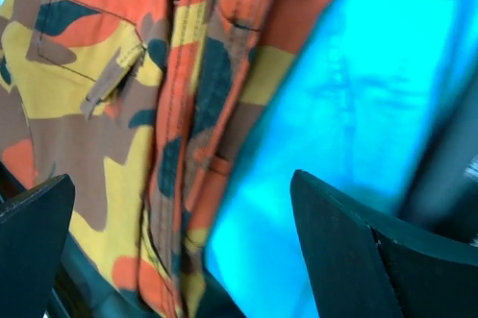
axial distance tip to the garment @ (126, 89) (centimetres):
8
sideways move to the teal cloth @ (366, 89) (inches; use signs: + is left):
-3
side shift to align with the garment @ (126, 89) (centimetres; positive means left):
3
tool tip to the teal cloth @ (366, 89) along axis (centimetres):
3
